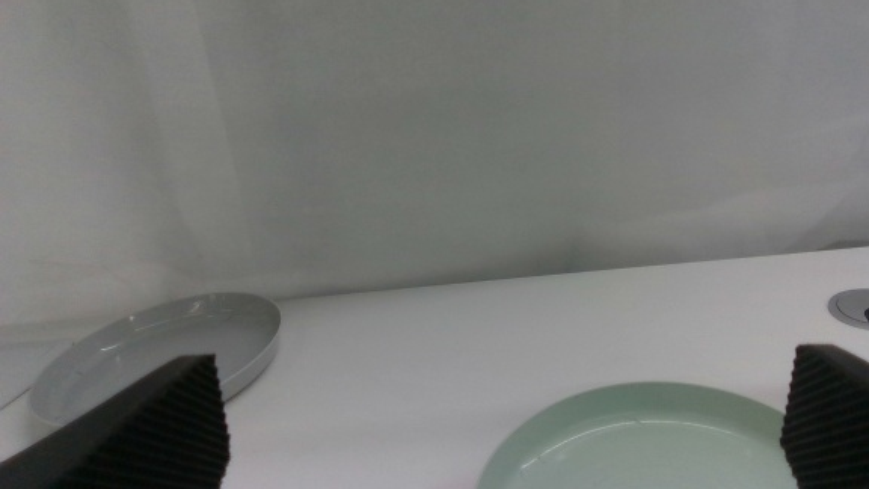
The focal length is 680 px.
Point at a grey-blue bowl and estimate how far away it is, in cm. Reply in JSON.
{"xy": [151, 352], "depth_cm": 59.0}
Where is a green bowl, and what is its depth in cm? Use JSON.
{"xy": [649, 436], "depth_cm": 39.6}
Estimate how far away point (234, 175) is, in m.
0.607
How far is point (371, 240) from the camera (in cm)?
63.0
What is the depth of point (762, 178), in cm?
61.4
